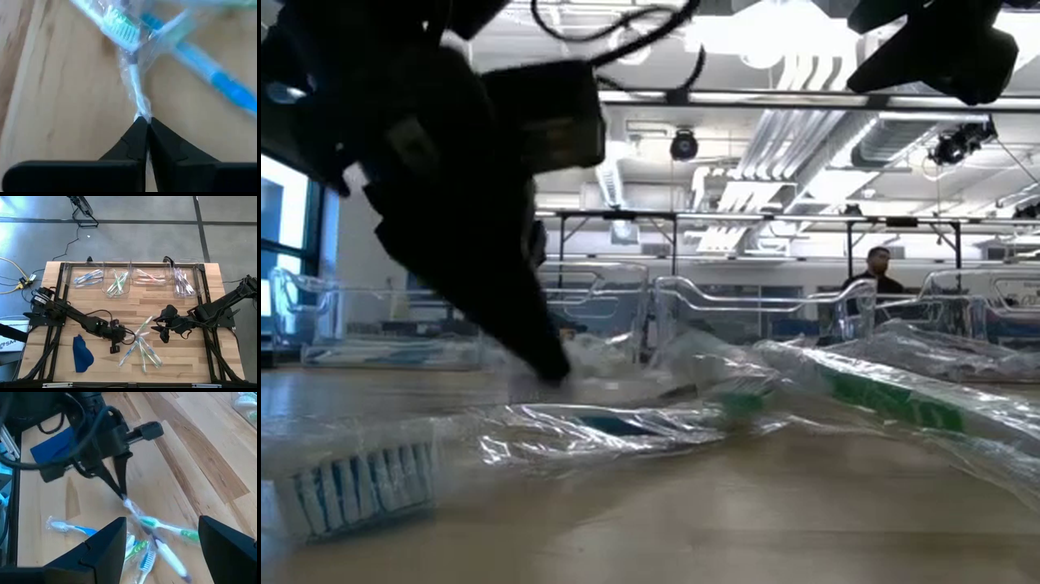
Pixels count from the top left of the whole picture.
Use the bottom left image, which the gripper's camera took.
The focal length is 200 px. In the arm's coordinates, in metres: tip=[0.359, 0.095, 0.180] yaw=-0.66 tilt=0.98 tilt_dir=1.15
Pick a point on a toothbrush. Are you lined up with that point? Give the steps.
Toothbrush: pixel (161, 526)
Going straight down, the gripper lands at: (203, 577)
Offset right in the picture: about -0.052 m
Offset up in the picture: about 0.076 m
Picture right, in the arm's axes = (cos(yaw), sin(yaw)) = (cos(-0.66), sin(-0.66)) = (0.790, -0.613)
Picture up, in the arm's axes = (-sin(yaw), cos(yaw)) = (0.613, 0.790)
Move = offset right * picture right + offset up * picture up = -0.052 * (0.790, -0.613) + 0.076 * (0.613, 0.790) = (0.006, 0.092) m
Target = tip + move = (0.359, 0.095) + (0.006, 0.092) = (0.365, 0.187) m
Length of the move = sqrt(0.006^2 + 0.092^2) = 0.092 m
Lined up (within 0.02 m)? 0.092 >= 0.02, so no
